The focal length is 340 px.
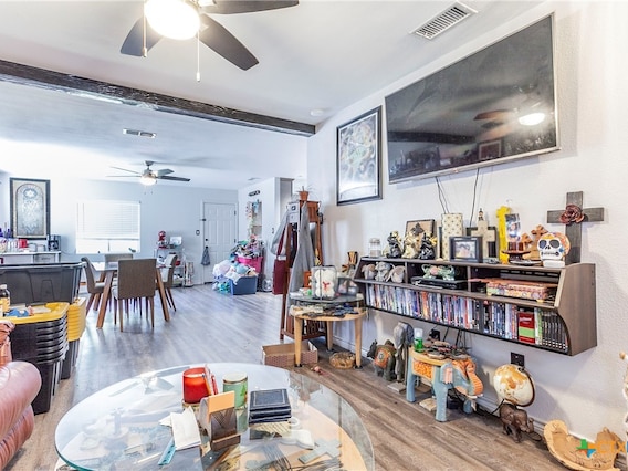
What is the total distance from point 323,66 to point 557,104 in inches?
65.3

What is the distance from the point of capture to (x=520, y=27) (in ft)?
7.05

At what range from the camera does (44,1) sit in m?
1.99

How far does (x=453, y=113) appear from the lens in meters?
2.39

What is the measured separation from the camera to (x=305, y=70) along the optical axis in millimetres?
2809

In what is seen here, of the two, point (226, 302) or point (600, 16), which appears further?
point (226, 302)

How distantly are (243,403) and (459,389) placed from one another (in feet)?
4.63

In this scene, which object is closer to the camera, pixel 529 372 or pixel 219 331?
pixel 529 372

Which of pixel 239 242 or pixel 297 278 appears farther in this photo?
pixel 239 242

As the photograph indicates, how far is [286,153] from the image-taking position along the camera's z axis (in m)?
5.50

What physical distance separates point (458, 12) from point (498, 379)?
2256 mm

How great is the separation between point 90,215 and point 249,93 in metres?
6.29

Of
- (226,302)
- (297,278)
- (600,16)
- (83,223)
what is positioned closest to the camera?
(600,16)

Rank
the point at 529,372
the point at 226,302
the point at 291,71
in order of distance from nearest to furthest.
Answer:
the point at 529,372 < the point at 291,71 < the point at 226,302

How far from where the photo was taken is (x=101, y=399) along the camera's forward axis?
5.70 ft

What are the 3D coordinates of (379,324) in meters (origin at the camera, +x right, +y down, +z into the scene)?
(0.63, 0.85, 3.28)

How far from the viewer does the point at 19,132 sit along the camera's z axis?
4301mm

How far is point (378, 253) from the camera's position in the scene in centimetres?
310

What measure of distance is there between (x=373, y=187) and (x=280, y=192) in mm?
4491

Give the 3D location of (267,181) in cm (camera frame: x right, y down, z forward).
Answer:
(-108, -123, 791)

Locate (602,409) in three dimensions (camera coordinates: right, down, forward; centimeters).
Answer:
(153, 92, 181)

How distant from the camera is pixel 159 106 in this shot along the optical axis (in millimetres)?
3264

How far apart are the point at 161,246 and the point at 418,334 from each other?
7.23 meters
